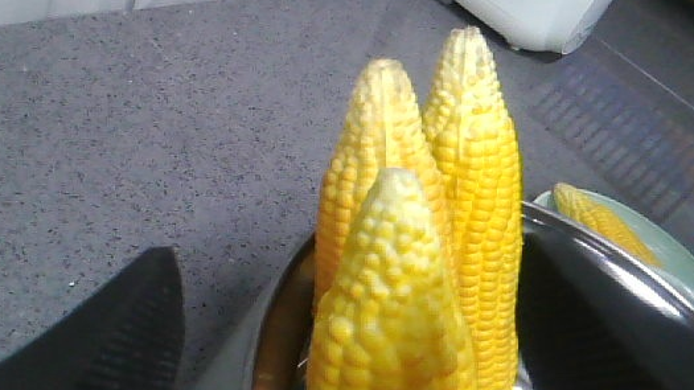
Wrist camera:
**Question:** For the fingers to point straight at the corn cob near [389, 372], how much horizontal and vertical travel is needed?
**Answer:** 9 millimeters right; 29 millimeters down

**Question:** Please report the distance between the lens and the corn cob near [389, 372].
**Answer:** 141 millimeters

